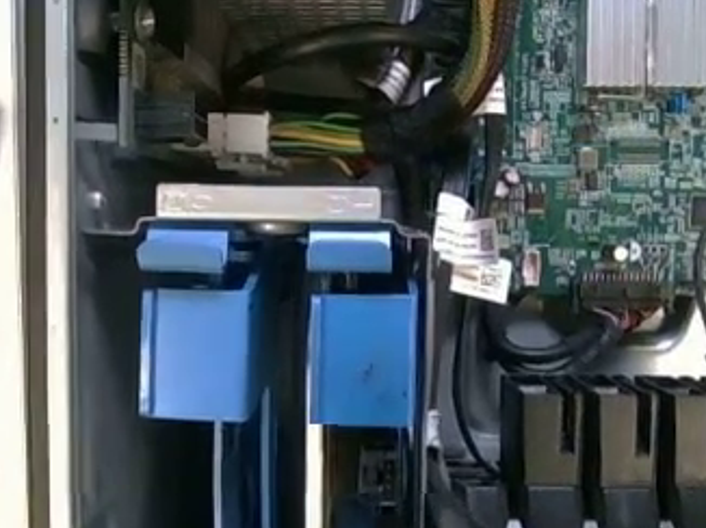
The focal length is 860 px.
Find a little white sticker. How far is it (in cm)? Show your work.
Location: (475, 282)
Edges: (454, 275), (510, 283)
Apparent size = √((510 - 454)² + (283 - 275)²) = 57 px
Actual size ≈ 1.7 cm
Depth = focal length · actual size / apparent size = 860 · 1.7 / 57 = 25.6 cm
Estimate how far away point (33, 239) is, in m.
0.34
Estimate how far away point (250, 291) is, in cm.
17.2
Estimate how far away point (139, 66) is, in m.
0.19
